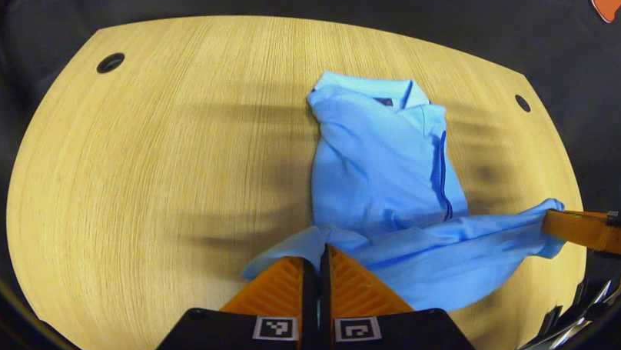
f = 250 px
pixel (351, 94) distance to camera	293 mm
viewer distance to the light blue polo shirt at (383, 165)	264 mm
depth reading for the wooden table at (148, 171)	237 mm
d(the light blue polo shirt at (383, 165), the wooden table at (148, 171))	266 mm
